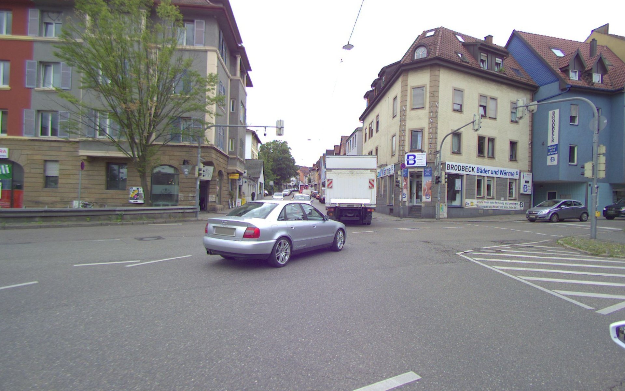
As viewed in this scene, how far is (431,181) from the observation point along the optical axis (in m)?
24.3

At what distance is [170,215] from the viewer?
16619mm

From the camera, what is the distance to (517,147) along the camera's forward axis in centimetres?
2832

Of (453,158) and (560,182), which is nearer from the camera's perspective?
(453,158)

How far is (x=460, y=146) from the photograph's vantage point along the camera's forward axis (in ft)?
83.9

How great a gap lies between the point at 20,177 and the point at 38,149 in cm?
696

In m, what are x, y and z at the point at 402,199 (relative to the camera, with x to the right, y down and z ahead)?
(6.95, 0.17, 25.31)

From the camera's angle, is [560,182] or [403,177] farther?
[560,182]

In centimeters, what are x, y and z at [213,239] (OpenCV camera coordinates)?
(-189, 74, 598)

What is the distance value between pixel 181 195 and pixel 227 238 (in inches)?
719

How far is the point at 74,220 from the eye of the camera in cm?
1325

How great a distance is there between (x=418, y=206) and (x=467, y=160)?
5380mm

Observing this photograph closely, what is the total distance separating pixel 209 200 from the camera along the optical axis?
23.7 meters

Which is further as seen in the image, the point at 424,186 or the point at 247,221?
the point at 424,186

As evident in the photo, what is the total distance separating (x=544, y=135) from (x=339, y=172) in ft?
72.5

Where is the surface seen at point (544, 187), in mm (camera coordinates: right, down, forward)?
(21765, -947, 30328)

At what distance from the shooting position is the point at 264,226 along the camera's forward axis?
6.41 metres

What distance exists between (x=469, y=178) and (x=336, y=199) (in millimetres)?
15499

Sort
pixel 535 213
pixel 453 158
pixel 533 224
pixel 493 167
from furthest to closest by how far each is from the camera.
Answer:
pixel 493 167
pixel 453 158
pixel 535 213
pixel 533 224

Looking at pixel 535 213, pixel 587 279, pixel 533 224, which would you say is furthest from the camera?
pixel 535 213

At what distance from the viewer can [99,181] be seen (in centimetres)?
2211

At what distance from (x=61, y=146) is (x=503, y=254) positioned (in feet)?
86.8

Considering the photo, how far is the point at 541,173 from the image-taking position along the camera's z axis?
27.9 metres
